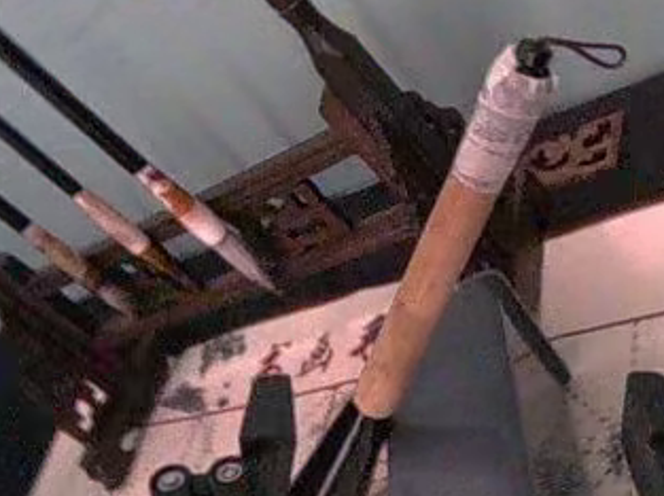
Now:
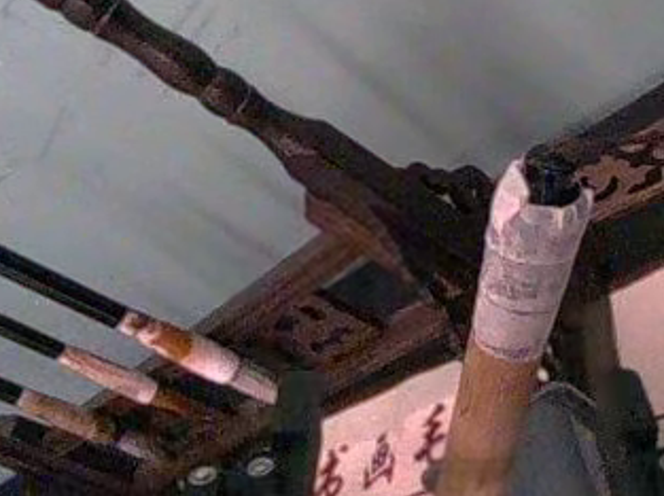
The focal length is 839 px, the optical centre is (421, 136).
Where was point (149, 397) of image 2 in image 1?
[141, 249]
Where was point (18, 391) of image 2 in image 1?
[26, 222]
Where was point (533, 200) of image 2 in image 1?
[518, 68]
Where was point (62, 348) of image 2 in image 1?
[79, 189]
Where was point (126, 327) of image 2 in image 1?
[143, 176]
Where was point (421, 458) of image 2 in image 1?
[355, 355]
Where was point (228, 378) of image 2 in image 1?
[215, 242]
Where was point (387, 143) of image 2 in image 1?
hidden
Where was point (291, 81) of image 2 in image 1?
hidden
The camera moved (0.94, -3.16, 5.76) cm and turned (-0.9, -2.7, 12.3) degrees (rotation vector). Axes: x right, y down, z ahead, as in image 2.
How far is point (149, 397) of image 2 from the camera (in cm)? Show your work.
Match in image 1: (141, 249)
Lens distortion: small
Corrected for the turn = (141, 249) rotated by (0.9, 2.7, -12.3) degrees = (213, 286)
Shift in y = 286 - 397 = -111 px
Pixels from centre = 286 - 136 = 150 px
Depth = (focal length · move down - pixels from centre · move ahead) / shift = (839 · (-3.16) - 150 · 5.76) / (-111) = (-2651.24 - 864) / (-111) = -3515.24 / (-111) = 31.7 cm
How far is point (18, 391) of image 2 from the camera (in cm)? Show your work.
Match in image 1: (26, 222)
Lens distortion: small
Corrected for the turn = (26, 222) rotated by (0.9, 2.7, -12.3) degrees = (99, 283)
Shift in y = 283 - 391 = -108 px
Pixels from centre = 283 - 136 = 147 px
Depth = (focal length · move down - pixels from centre · move ahead) / shift = (839 · (-3.16) - 147 · 5.76) / (-108) = (-2651.24 - 846.72) / (-108) = -3497.96 / (-108) = 32.4 cm
